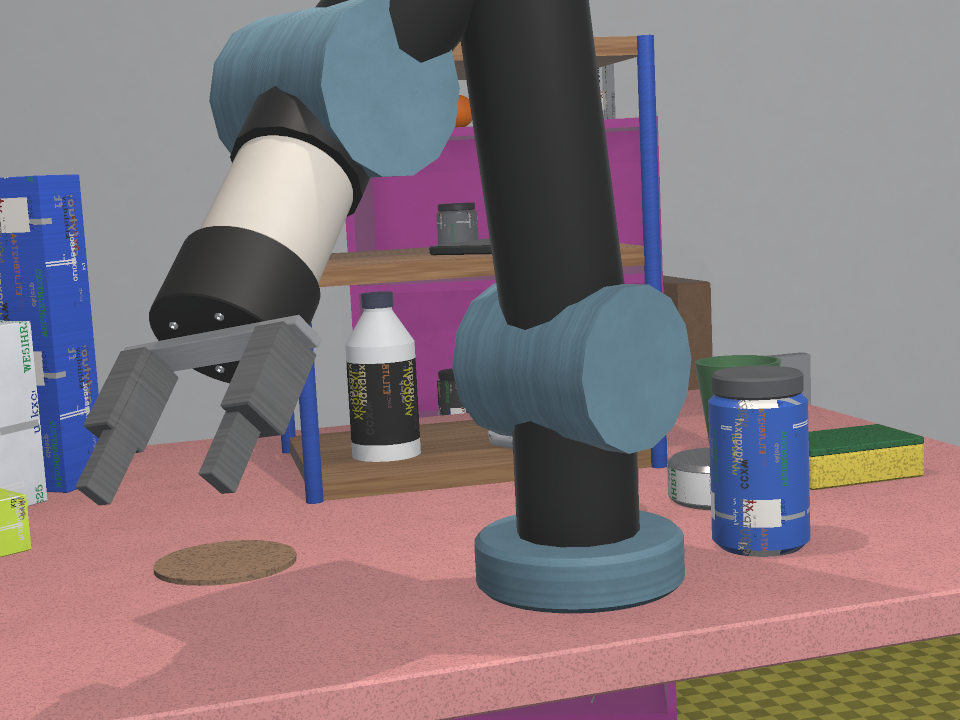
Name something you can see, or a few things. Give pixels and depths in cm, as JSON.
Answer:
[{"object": "coaster", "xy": [225, 562], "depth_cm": 97.6}, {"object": "bottle", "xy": [382, 384], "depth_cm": 122.9}]

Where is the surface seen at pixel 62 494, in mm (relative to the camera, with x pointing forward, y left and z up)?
(1244, 383, -123)

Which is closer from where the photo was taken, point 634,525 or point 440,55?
point 440,55

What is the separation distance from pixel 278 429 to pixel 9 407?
1.975 ft

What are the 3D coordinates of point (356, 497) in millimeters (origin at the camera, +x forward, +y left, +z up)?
(1173, 107, -119)

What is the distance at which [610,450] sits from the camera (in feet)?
2.778

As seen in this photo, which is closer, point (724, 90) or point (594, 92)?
point (594, 92)

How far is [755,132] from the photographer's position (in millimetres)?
4499

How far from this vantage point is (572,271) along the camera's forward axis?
0.827 meters

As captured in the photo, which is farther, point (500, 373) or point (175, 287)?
point (500, 373)

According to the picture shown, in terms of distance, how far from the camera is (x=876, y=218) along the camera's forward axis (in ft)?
14.785

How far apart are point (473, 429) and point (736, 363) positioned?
27.0 cm

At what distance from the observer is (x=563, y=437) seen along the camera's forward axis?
0.848 m

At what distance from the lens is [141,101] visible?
4.647m

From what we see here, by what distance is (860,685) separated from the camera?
2971mm

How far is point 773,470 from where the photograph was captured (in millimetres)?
922

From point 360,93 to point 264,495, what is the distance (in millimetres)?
519

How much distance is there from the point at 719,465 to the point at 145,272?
403.4 cm
